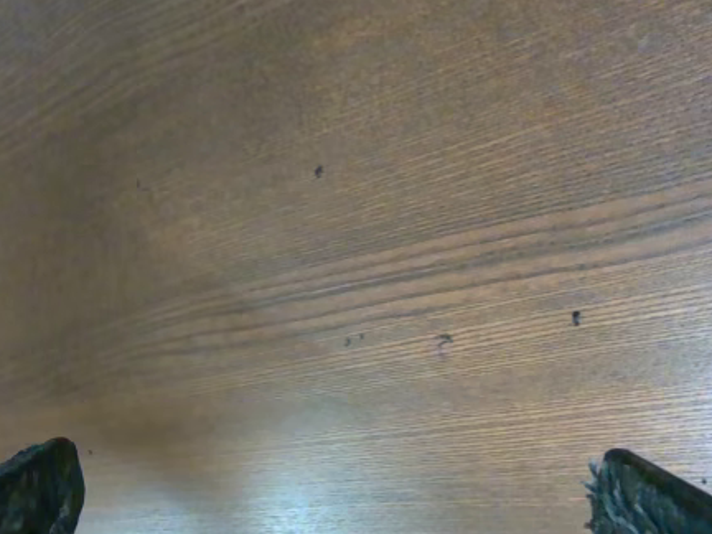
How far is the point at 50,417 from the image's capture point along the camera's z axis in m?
0.41

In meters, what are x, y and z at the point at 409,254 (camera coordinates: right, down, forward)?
(0.027, -0.006, 0.277)

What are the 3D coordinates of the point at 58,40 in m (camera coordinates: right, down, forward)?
(-0.184, -0.140, 0.327)

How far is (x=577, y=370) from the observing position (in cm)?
26.0

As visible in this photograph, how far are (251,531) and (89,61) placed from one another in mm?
320

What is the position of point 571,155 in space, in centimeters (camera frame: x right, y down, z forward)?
(9.6, -4.9, 24.1)

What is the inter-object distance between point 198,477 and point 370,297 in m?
0.19

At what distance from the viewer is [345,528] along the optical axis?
0.33 meters

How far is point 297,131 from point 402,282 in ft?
0.32

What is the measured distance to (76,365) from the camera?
1.256 ft

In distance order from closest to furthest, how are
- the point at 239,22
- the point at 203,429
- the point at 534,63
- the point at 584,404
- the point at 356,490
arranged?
the point at 534,63, the point at 584,404, the point at 239,22, the point at 356,490, the point at 203,429

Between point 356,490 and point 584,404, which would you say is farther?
point 356,490

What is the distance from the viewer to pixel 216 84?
295mm

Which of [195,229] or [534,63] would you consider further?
[195,229]

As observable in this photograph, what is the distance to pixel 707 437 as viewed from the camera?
0.25 meters

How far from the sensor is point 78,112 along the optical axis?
0.33 metres

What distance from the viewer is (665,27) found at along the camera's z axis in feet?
0.72

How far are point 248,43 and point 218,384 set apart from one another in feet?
0.67

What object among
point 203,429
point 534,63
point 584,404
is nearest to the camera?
point 534,63

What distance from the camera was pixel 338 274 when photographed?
0.962 feet

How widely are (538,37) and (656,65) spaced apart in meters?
0.05

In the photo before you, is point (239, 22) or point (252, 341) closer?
point (239, 22)

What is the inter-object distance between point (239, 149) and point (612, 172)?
0.19m
